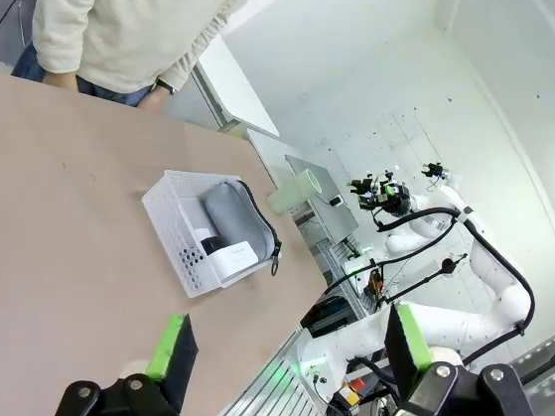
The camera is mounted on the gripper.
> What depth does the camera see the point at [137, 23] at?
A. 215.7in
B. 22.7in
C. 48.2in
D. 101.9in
B. 22.7in
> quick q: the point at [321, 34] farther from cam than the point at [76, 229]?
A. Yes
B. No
A. Yes
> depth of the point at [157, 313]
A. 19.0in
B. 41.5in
A. 19.0in
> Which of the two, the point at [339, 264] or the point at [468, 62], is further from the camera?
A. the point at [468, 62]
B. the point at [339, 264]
A. the point at [468, 62]
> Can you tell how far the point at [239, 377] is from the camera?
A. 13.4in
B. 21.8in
B. 21.8in
